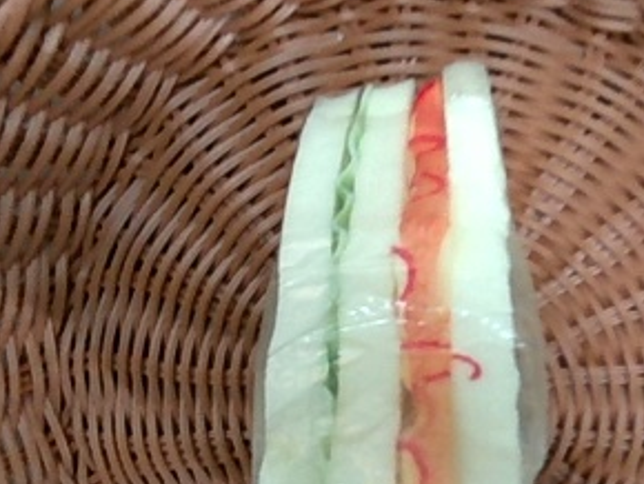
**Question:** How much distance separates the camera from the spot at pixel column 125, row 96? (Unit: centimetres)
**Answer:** 24.0

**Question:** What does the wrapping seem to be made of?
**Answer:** Clear plastic

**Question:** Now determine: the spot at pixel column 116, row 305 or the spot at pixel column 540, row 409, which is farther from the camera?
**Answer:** spot at pixel column 116, row 305

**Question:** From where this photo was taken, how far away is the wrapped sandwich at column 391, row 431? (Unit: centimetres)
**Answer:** 14.9

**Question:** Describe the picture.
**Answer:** A sandwich with white bread and green and orange layers, in clear wrapping, sits in a brown woven basket.

